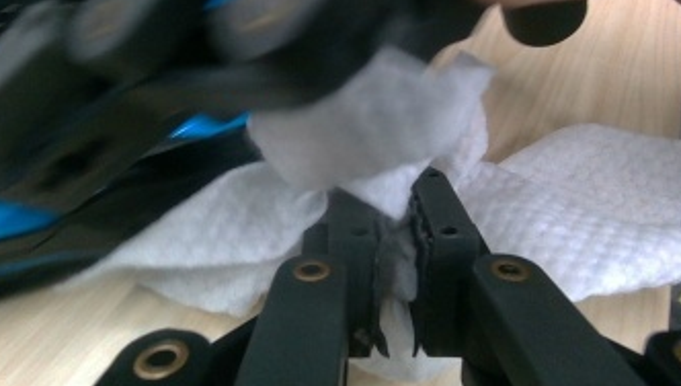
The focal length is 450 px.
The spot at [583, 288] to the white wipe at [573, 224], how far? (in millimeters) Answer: 13
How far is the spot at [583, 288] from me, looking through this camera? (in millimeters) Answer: 84
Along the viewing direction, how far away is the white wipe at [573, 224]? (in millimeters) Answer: 89
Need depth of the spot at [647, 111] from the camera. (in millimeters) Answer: 162
